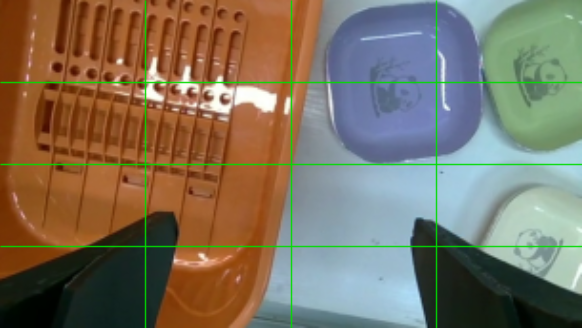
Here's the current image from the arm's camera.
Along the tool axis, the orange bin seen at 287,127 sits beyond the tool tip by 117 mm.
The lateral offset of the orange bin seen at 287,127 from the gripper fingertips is 9 mm to the left.
